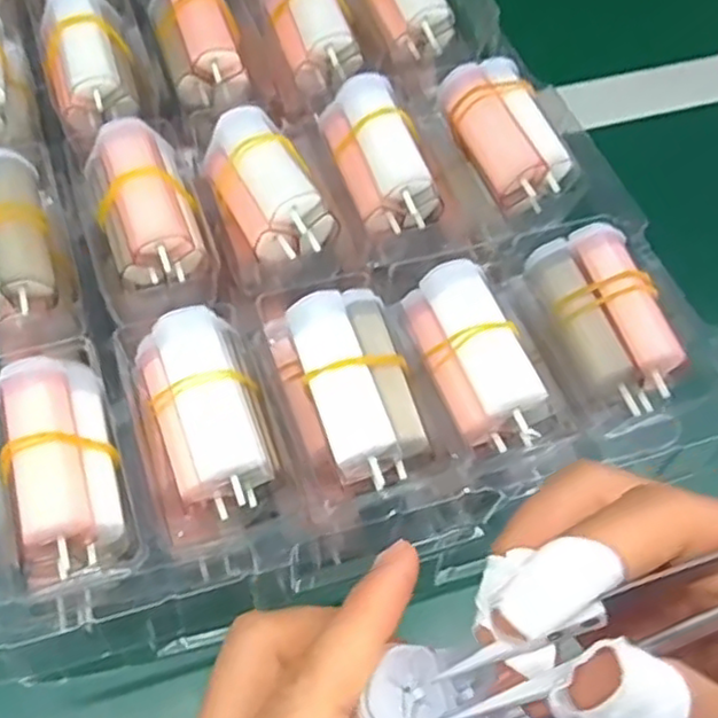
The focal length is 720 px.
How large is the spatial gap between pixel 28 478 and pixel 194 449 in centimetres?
5.2

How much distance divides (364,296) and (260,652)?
0.13m

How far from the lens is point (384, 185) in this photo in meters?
0.30

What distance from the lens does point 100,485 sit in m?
0.22

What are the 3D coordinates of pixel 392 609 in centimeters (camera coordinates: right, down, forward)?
(0.8, 5.9, 16.7)

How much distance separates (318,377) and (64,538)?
96mm

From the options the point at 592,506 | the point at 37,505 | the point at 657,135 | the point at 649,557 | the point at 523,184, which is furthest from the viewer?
the point at 657,135

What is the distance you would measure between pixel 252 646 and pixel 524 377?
0.13m

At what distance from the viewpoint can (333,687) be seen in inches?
5.96

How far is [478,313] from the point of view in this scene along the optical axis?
0.27m

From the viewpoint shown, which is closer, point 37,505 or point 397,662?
point 397,662

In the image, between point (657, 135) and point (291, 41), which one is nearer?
point (291, 41)

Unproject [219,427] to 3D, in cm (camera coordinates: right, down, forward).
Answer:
(-4.6, 2.3, 23.2)

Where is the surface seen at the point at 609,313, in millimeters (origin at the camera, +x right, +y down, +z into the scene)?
(87, -15, 273)

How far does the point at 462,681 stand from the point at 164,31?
0.30 m

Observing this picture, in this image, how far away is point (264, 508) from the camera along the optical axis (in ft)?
0.95

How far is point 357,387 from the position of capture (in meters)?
0.24

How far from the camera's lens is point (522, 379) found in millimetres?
253

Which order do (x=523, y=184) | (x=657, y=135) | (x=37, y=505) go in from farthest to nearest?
(x=657, y=135) > (x=523, y=184) > (x=37, y=505)

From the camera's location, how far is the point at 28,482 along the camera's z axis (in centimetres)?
20.7

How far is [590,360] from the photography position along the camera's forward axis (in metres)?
0.27

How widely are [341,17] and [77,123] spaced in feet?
0.41

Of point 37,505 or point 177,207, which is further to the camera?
point 177,207
